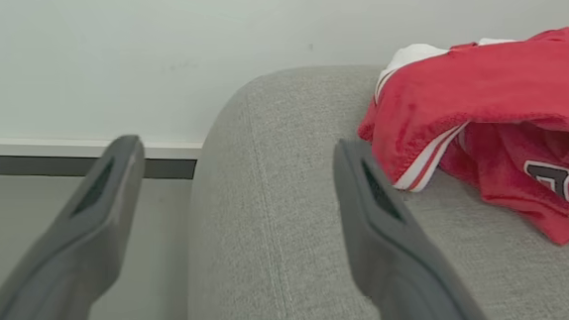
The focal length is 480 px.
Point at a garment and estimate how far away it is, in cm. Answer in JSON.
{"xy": [519, 115], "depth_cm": 23.2}
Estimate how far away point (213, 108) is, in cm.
75.6
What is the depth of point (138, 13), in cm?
66.3
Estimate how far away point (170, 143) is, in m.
0.785
